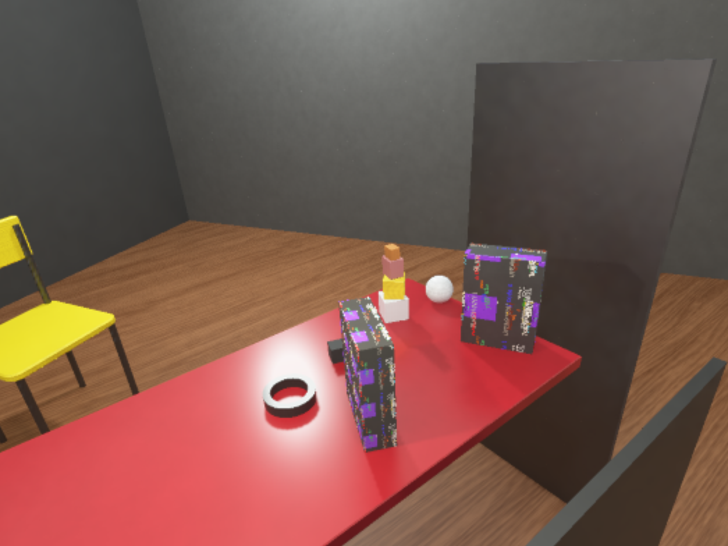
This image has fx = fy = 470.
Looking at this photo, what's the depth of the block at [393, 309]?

1146 millimetres.

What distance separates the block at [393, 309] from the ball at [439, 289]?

137 millimetres.

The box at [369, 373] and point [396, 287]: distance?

431 millimetres.

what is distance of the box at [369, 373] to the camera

719 millimetres.

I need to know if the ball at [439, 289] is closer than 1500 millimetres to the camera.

Yes.

